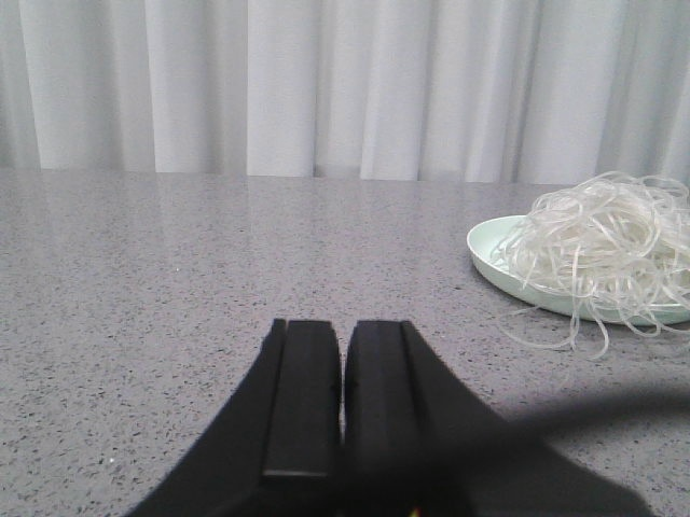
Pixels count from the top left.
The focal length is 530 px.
Input: Say the depth of the point at 64,271. Use centimetres.
Output: 40.3
Input: Identify the one closer to the camera: the point at 82,182 or the point at 637,427.
Output: point at 637,427
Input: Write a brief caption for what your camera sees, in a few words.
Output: Gripper over speckled counter near plated noodles
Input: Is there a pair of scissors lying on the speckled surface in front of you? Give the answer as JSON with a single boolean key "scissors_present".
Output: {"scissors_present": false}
Input: How much farther into the scene does the vermicelli located at 598,247 lie than the point at 141,424, in centimetres?
Output: 9.5
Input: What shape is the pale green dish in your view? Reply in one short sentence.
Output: It looks round, with its right side cut off by the edge of the view.
